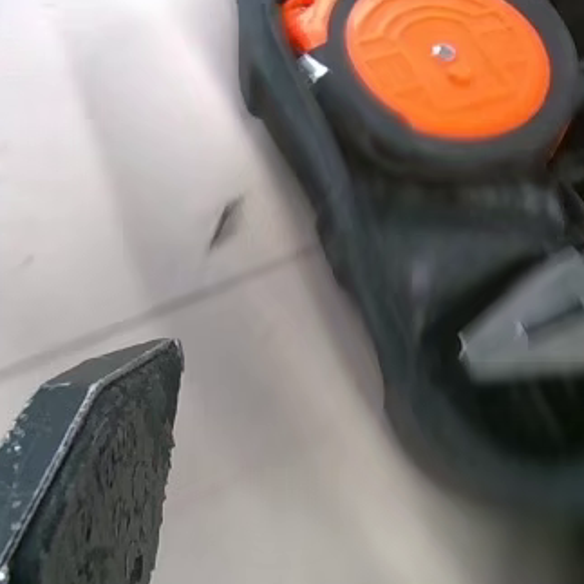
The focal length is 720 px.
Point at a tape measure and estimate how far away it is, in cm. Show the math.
Pixel: (440, 64)
Endpoints: (318, 97), (574, 51)
Apparent span = √((574 − 318)² + (97 − 51)²) = 260 px
Real span ≈ 5.5 cm
Depth = focal length × real span / apparent span = 720 × 5.5 / 260 = 15.2 cm
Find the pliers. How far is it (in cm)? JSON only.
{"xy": [581, 311], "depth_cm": 12.6}
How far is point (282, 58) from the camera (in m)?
0.147
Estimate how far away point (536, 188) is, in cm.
14.1
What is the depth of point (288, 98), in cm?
14.5
